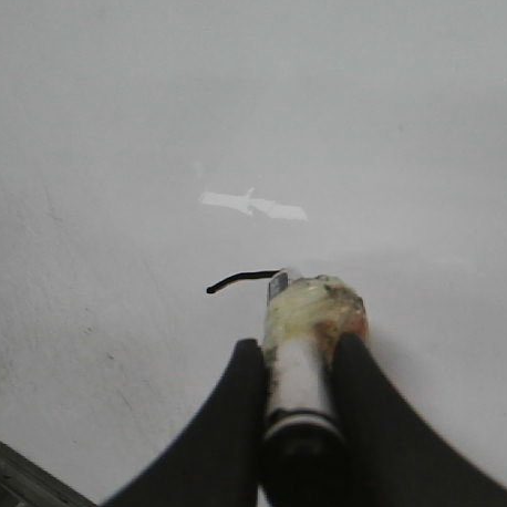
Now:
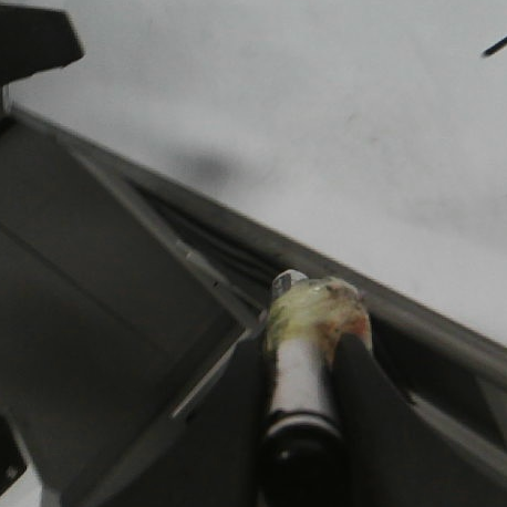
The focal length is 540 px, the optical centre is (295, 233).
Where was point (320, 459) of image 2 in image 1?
on the gripper
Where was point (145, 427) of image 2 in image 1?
out of view
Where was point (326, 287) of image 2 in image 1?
moved
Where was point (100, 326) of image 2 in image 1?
out of view
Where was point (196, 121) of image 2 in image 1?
out of view
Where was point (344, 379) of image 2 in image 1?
on the gripper
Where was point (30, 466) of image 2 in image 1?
out of view
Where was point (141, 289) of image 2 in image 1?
out of view
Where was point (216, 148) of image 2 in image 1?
out of view
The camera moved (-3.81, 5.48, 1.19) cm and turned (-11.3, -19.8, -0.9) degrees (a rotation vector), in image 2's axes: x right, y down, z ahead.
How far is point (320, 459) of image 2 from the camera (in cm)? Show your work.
Match in image 1: it moves with the camera, so can't triangulate
Estimated depth: about 8.0 cm
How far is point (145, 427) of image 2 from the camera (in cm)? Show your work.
Match in image 1: out of view, so can't triangulate
Estimated depth: about 139.3 cm
